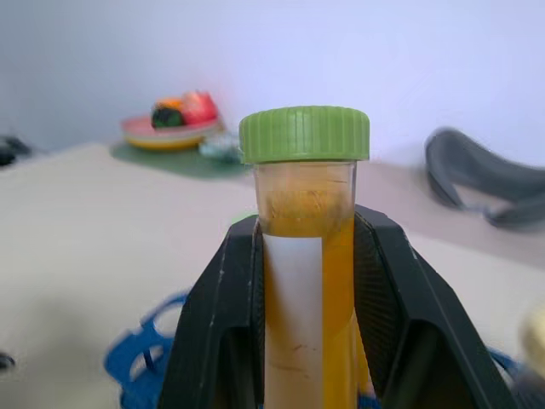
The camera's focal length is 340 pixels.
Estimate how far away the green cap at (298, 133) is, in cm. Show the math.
Physical span ≈ 3.0 cm
Opposite edges: (239, 135), (369, 132)
Apparent span = √((369 - 239)² + (135 - 132)²) = 130 px
Distance = focal length × physical span / apparent span = 340 × 3.0 / 130 = 7.8 cm
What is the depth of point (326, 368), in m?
0.08
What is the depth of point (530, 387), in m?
0.14
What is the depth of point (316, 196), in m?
0.08
